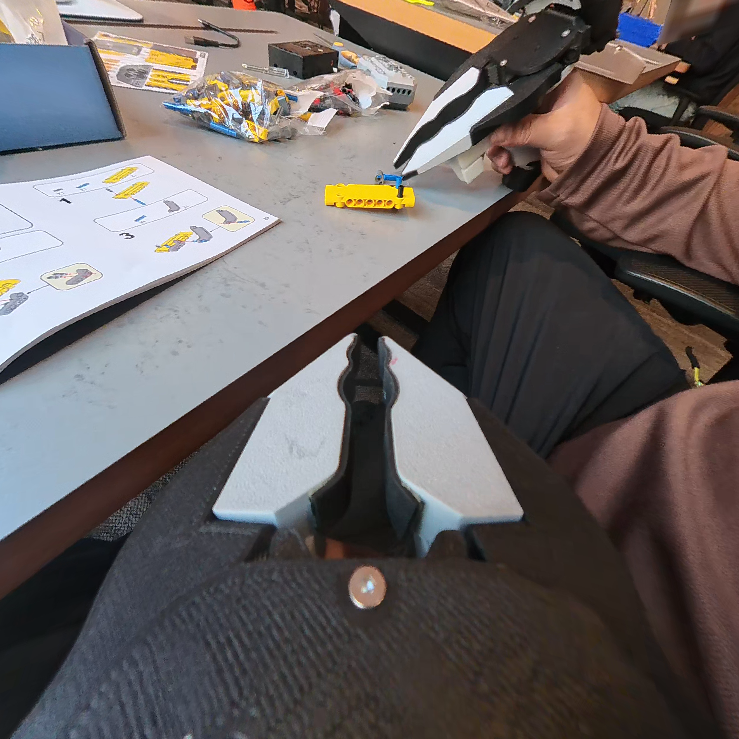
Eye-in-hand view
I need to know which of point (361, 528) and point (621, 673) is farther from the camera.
Point (361, 528)

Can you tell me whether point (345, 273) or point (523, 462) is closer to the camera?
Point (523, 462)

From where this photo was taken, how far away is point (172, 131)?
Roughly 283 mm

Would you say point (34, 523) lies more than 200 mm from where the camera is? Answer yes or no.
No

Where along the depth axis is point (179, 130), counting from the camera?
Roughly 285 mm

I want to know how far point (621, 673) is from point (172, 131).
Roughly 410 mm

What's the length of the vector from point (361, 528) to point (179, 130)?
Roughly 372 mm

